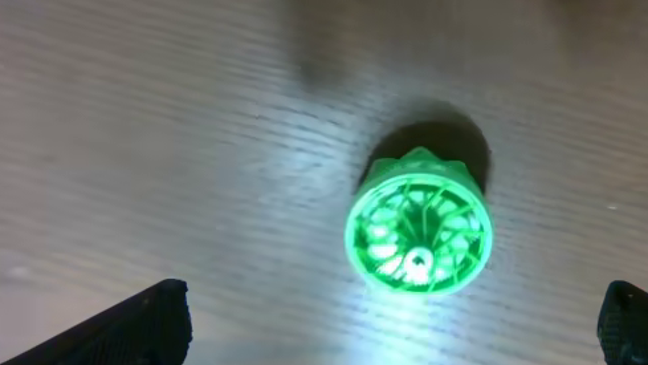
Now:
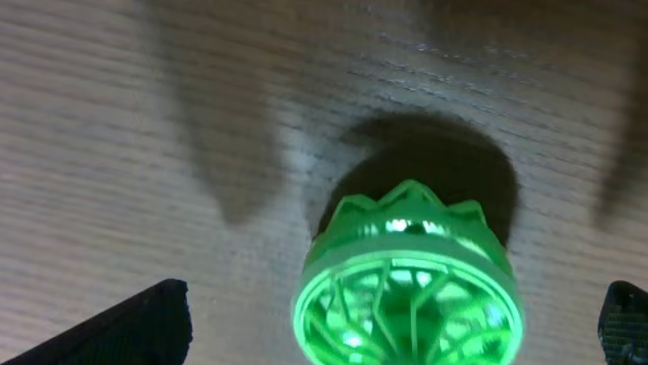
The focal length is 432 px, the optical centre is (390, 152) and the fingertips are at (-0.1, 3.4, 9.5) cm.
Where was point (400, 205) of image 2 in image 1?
[414, 157]
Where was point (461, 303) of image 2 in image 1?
[453, 211]
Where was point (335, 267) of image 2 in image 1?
[373, 190]
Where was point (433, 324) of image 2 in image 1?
[436, 226]
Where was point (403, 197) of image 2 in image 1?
[415, 154]
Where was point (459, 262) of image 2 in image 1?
[450, 181]
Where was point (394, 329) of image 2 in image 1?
[410, 225]
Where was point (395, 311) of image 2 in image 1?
[414, 220]
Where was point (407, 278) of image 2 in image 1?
[420, 198]
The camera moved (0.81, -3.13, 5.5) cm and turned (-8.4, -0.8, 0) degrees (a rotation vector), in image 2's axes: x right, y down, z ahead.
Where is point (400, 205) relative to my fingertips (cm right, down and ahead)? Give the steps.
Match in image 1: (414, 157)
Lens distortion: small
Without the rotation = (414, 157) rotated by (8.4, 0.8, 0) degrees = (420, 93)
Disparity in y = 93 - 205 = -112 px
Pixels from centre = 93 - 152 = -59 px
Depth = (focal length * move down - pixels from centre * move ahead) / disparity = (432 * (-3.13) - (-59) * 5.5) / (-112) = (-1352.16 - (-324.5)) / (-112) = -1027.66 / (-112) = 9.2 cm
Right of the camera = (x - centre x) * depth / focal length = (400 - 390) * 9.2 / 432 = 0.2 cm
Down from the camera = (y - centre y) * depth / focal length = (205 - 152) * 9.2 / 432 = 1.1 cm
Offset = (right, down, depth) - fingertips = (0.2, 1.1, 9.2) - (-0.1, 3.4, 9.5) = (0.3, -2.3, -0.3) cm
Would closing now pinch that exact spot? no
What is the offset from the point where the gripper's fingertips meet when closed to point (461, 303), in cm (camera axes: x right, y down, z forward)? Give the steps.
Match in image 1: (453, 211)
Lens distortion: small
Without the rotation = (453, 211) rotated by (8.4, 0.8, 0) degrees = (459, 147)
Disparity in y = 147 - 303 = -156 px
Pixels from centre = 147 - 152 = -5 px
Depth = (focal length * move down - pixels from centre * move ahead) / disparity = (432 * (-3.13) - (-5) * 5.5) / (-156) = (-1352.16 - (-27.5)) / (-156) = -1324.66 / (-156) = 8.5 cm
Right of the camera = (x - centre x) * depth / focal length = (461 - 390) * 8.5 / 432 = 1.4 cm
Down from the camera = (y - centre y) * depth / focal length = (303 - 152) * 8.5 / 432 = 3.0 cm
Offset = (right, down, depth) - fingertips = (1.4, 3.0, 8.5) - (-0.1, 3.4, 9.5) = (1.5, -0.4, -1.0) cm
Would closing now pinch that exact spot? yes
